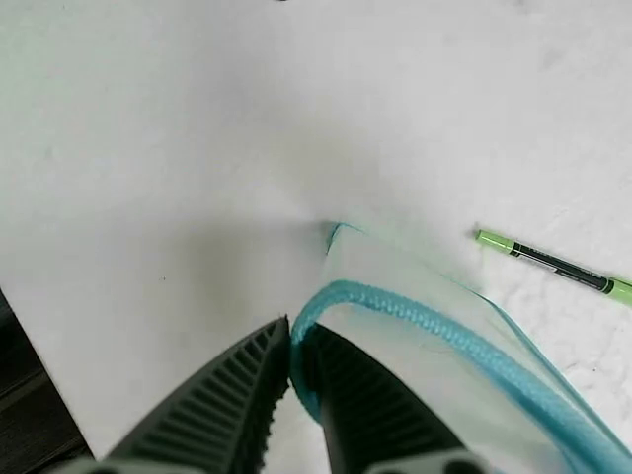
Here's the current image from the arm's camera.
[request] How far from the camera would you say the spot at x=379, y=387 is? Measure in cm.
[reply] 10.4
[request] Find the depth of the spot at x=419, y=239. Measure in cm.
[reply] 30.9
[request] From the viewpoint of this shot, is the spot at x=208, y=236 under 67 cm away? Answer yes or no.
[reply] Yes.
